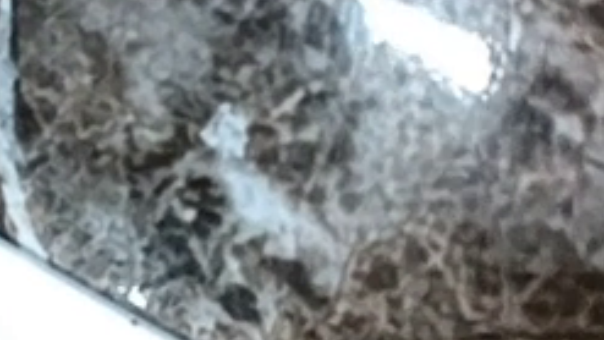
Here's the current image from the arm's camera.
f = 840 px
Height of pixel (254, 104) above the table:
0 mm
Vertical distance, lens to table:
63 mm
